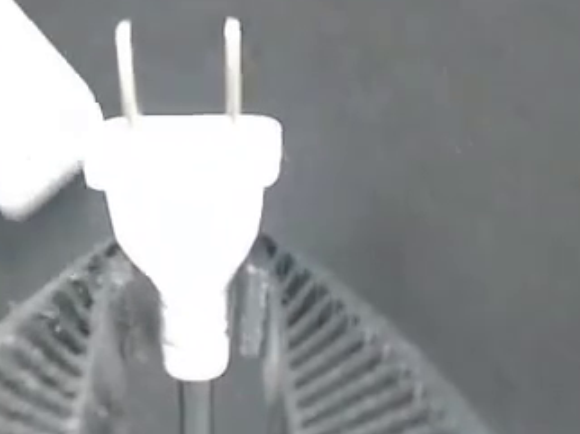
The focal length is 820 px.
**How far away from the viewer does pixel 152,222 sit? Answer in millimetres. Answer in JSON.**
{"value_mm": 110}

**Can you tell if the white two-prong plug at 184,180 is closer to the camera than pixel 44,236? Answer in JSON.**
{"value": true}

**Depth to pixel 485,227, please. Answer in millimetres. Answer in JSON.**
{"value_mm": 212}

